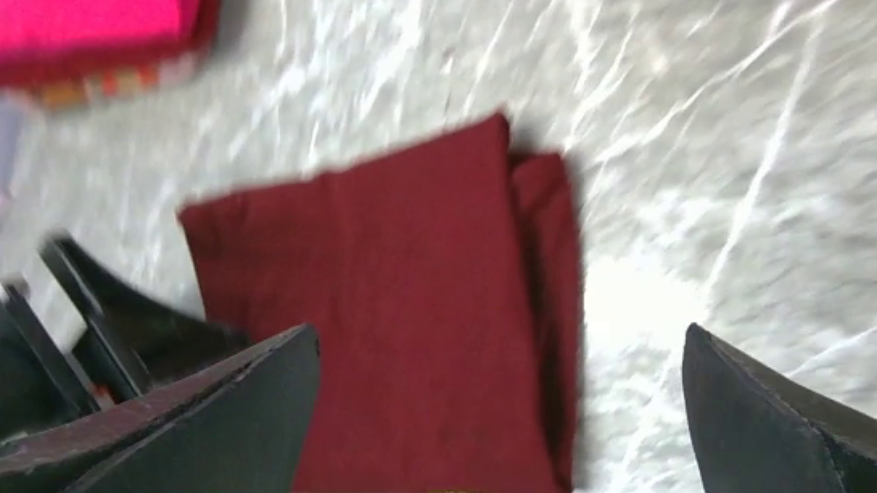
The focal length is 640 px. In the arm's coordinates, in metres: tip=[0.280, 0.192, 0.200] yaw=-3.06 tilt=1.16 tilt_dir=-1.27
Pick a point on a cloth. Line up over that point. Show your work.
Cloth: pixel (427, 258)
Spot straight below the gripper: (682, 382)
Offset right in the picture ~ -0.138 m
Offset up in the picture ~ 0.074 m
Picture right, in the arm's axes = (cos(yaw), sin(yaw)) = (cos(-3.06), sin(-3.06)) = (-0.997, -0.082)
Picture up, in the arm's axes = (-sin(yaw), cos(yaw)) = (0.082, -0.997)
Move = offset right * picture right + offset up * picture up = -0.138 * (-0.997, -0.082) + 0.074 * (0.082, -0.997) = (0.144, -0.062) m
Goal = tip + move = (0.280, 0.192) + (0.144, -0.062) = (0.424, 0.130) m
Length of the move = sqrt(0.144**2 + (-0.062)**2) = 0.157 m
Lined up to begin with (within 0.02 m)? 0.157 >= 0.02, so no
